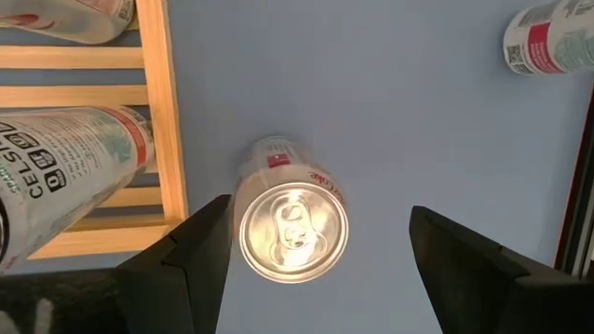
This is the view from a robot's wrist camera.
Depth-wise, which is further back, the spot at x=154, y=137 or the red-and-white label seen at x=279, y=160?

The spot at x=154, y=137

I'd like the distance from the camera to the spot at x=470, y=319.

About 0.074 m

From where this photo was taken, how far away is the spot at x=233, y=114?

About 0.251 m

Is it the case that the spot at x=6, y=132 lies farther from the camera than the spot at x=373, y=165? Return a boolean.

False

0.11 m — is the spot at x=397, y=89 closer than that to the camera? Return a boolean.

False

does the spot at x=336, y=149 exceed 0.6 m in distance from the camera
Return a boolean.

False

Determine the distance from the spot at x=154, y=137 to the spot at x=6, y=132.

About 0.111 m

